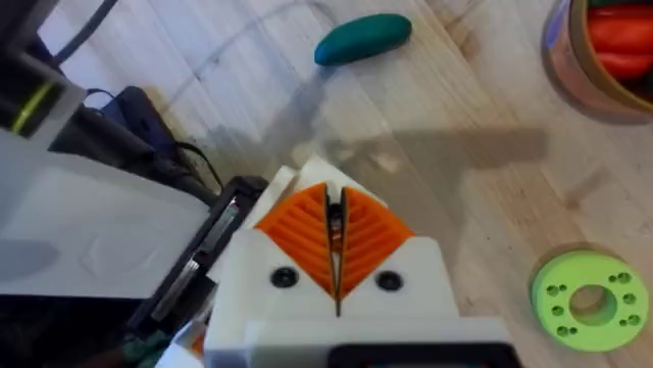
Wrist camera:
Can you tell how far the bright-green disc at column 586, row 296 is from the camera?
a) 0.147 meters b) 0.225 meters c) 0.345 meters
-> c)
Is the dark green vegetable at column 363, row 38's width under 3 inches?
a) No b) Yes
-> b)
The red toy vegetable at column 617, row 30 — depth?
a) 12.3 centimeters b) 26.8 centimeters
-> b)
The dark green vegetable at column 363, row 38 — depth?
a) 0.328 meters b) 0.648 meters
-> a)
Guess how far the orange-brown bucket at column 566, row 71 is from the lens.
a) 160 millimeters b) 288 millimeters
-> b)
